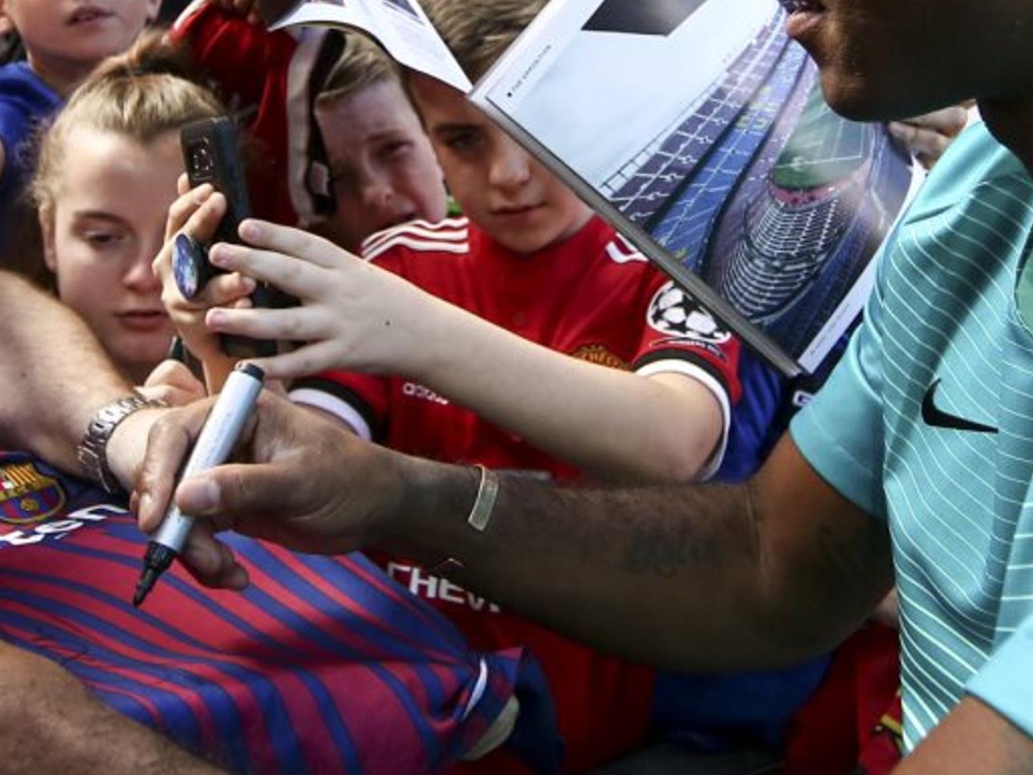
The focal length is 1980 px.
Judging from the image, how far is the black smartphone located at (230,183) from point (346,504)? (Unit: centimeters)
Straight line: 19.0cm.
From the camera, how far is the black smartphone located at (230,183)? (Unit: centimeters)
It's about 107.1cm away.
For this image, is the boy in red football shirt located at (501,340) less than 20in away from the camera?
No
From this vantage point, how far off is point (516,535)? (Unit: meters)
Around 1.148m.
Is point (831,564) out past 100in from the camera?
No
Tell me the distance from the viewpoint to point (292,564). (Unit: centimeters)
It's about 110.7cm away.
